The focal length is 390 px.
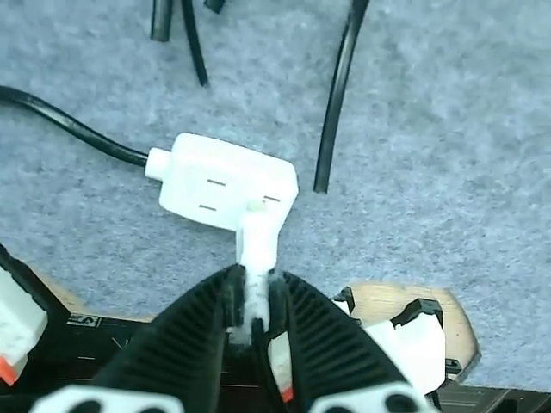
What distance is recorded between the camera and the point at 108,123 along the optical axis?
0.140 m

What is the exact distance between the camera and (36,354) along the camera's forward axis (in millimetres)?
214

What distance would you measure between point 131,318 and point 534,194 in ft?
0.674

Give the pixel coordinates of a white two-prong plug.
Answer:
(258,245)

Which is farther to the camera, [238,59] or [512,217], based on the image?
[512,217]

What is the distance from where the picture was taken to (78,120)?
0.138 metres

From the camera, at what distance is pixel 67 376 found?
0.751ft

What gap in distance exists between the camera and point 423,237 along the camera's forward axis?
0.186m

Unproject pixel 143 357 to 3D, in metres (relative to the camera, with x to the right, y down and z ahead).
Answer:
(-0.032, 0.033, 0.087)

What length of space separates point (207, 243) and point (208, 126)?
58 mm

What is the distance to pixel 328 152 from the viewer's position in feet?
0.476

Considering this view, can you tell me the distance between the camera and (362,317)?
0.727ft

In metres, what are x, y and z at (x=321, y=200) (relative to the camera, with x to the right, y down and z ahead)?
(0.016, -0.003, 0.168)

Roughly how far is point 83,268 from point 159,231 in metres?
0.043

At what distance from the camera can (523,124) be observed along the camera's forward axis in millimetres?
154

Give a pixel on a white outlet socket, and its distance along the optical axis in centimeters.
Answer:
[219,185], 14.0 centimeters

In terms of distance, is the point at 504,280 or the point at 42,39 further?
the point at 504,280

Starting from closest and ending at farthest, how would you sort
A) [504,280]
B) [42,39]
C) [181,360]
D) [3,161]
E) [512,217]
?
[181,360] < [42,39] < [3,161] < [512,217] < [504,280]

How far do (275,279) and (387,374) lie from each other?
0.049m
